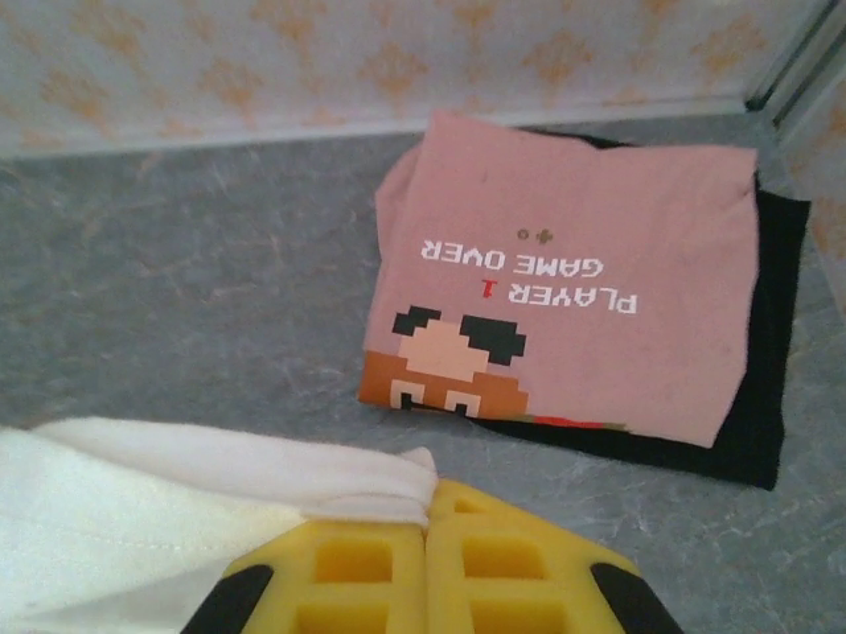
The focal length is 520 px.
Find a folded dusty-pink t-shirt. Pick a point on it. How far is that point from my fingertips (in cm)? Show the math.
Where the fingertips would meet: pixel (430, 506), depth: about 9.3 cm
Folded dusty-pink t-shirt: pixel (582, 252), depth: about 32.7 cm
Ahead = object depth - fingertip depth = 32.7 - 9.3 = 23.4 cm
Right of the fingertips: about 9.7 cm
Down from the fingertips: about -7.3 cm
Distance = sqrt(ahead^2 + right^2 + down^2) = sqrt(23.4^2 + 9.7^2 + (-7.3)^2) = 26.4 cm
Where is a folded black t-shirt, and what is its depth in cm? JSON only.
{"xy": [783, 344], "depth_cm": 35.2}
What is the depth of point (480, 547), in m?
0.071
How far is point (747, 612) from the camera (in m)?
0.305
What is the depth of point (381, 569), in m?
0.071
